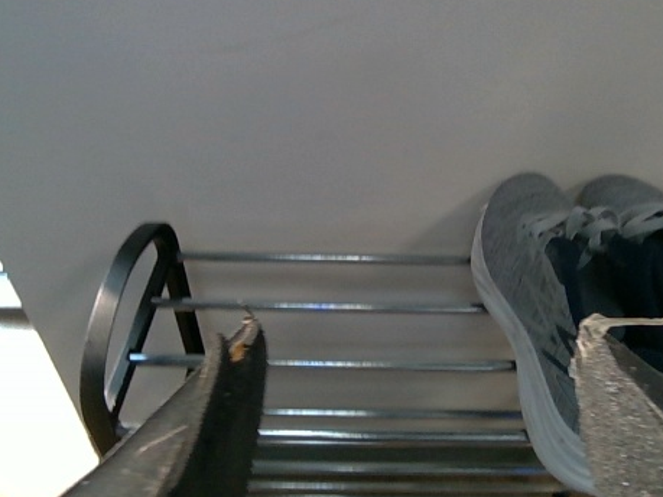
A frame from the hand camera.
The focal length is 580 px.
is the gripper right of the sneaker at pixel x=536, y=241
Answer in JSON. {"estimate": false}
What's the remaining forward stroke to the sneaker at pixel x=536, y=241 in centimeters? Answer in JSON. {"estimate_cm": 26.5}
